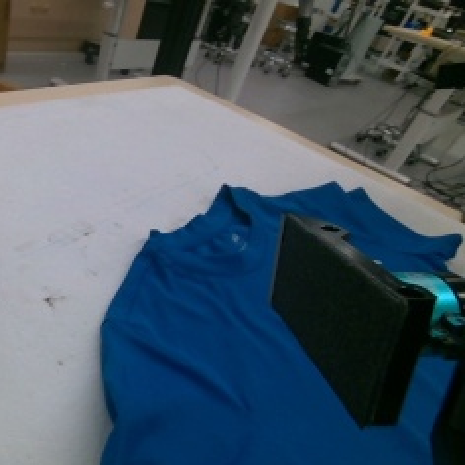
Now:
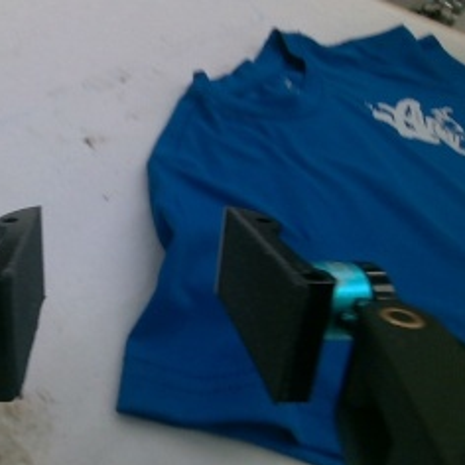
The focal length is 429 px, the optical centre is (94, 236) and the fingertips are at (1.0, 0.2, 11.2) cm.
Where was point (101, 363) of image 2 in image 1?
out of view
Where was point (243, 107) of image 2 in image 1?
[193, 264]
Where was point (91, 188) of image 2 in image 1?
[48, 351]
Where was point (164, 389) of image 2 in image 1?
out of view
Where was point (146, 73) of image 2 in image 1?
[108, 227]
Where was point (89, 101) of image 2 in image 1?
[53, 256]
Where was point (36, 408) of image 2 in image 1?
out of view
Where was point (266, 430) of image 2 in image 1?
out of view
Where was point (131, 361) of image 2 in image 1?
out of view
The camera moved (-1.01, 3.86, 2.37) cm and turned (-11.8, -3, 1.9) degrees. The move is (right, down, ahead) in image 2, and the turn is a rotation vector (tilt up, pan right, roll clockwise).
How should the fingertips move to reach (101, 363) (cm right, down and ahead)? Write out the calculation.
Same point in image 1: out of view, so can't triangulate
Estimated depth ≈ 15.7 cm
Right of the camera = (x − centre x) × depth ÷ focal length = (101 − 94) × 15.7 ÷ 429 = 0.3 cm
Down from the camera = (y − centre y) × depth ÷ focal length = (363 − 236) × 15.7 ÷ 429 = 4.6 cm
From the fingertips = (right, down, depth) − fingertips = (0.3, 4.6, 15.7) − (1.0, 0.2, 11.2) = (-0.7, 4.4, 4.5) cm
Between the fingers? no
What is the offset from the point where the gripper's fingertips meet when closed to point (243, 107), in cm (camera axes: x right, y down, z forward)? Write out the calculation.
Same point in image 1: (193, 264)
Lens distortion: small
Corrected for the turn = (193, 264) rotated by (11.8, 3, -1.9) degrees = (217, 171)
Parallax in y = 171 − 107 = 64 px
Pixels from centre = 171 − 236 = -65 px
Depth = (focal length × move down − pixels from centre × move ahead) ÷ parallax = (429 × 3.86 − (-65) × 2.37) ÷ 64 = (1655.94 − (-154.05)) ÷ 64 = 1809.99 ÷ 64 = 28.3 cm
Right of the camera = (x − centre x) × depth ÷ focal length = (243 − 94) × 28.3 ÷ 429 = 9.8 cm
Down from the camera = (y − centre y) × depth ÷ focal length = (107 − 236) × 28.3 ÷ 429 = -8.5 cm
From the fingertips = (right, down, depth) − fingertips = (9.8, -8.5, 28.3) − (1.0, 0.2, 11.2) = (8.8, -8.7, 17.1) cm
Between the fingers? no
